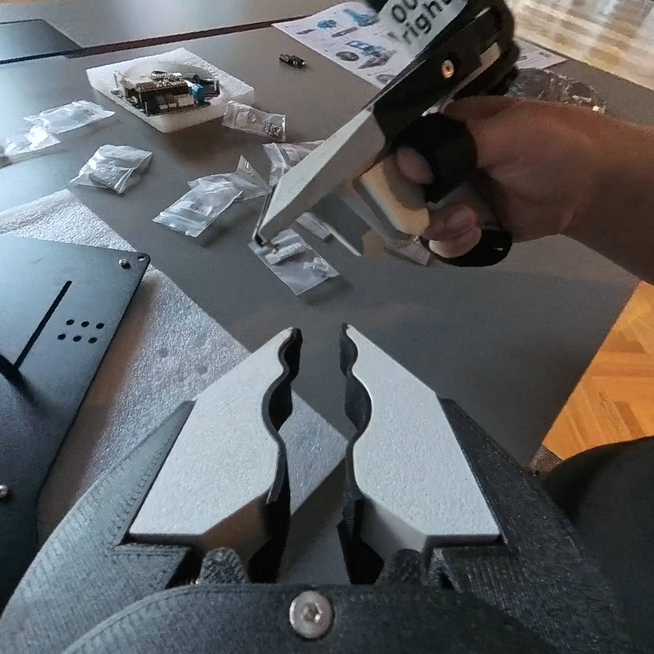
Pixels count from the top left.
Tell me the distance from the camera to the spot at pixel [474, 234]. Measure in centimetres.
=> 20.8
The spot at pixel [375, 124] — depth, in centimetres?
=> 15.3
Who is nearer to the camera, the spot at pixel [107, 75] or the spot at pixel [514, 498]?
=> spot at pixel [514, 498]
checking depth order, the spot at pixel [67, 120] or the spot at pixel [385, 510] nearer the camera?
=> spot at pixel [385, 510]
